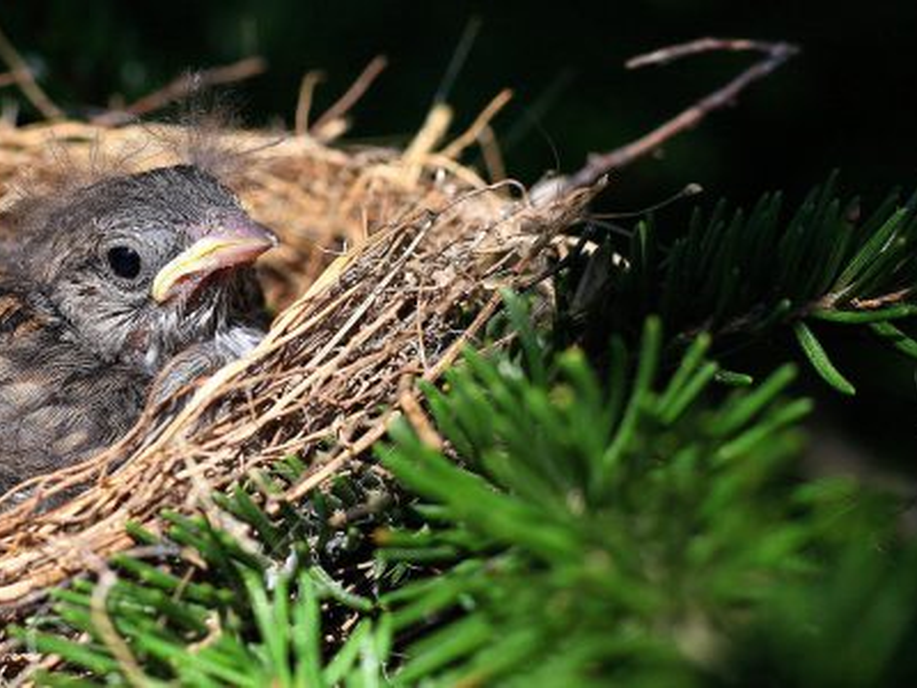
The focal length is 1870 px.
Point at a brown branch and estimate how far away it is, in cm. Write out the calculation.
Location: (682, 118)
Endpoints: (535, 200), (792, 44)
Span in the image = √((792 - 535)² + (200 - 44)²) = 301 px
Real span ≈ 3.5 cm
Depth = focal length · real span / span in the image = 1870 · 3.5 / 301 = 21.7 cm
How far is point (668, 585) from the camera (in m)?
0.14
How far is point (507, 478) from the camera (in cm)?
15.4
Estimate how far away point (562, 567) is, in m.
0.14
